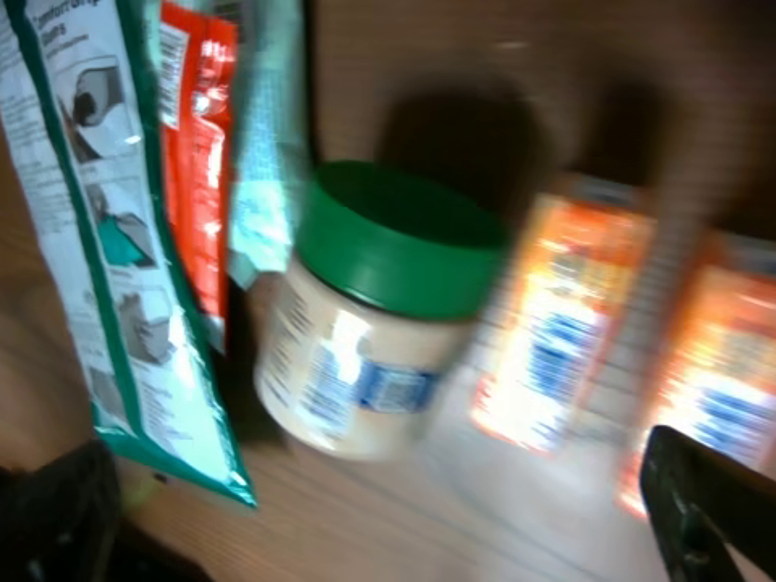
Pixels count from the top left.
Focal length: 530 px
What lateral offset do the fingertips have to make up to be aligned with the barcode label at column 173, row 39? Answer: Left: 6.5 centimeters
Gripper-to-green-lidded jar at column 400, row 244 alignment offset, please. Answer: Right: 0.8 centimeters, then up: 2.5 centimeters
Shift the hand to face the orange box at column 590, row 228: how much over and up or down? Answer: Right: 5.4 centimeters, then up: 3.2 centimeters
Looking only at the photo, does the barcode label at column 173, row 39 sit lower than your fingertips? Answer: No
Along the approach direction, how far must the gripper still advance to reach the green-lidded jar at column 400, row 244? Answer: 5.8 centimeters
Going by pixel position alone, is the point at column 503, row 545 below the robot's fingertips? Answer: Yes
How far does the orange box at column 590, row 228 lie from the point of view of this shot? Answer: 12.7 centimeters
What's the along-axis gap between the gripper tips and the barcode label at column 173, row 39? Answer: 11.9 centimeters
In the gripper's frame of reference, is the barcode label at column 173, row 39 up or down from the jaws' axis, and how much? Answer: Up: 7.5 centimeters
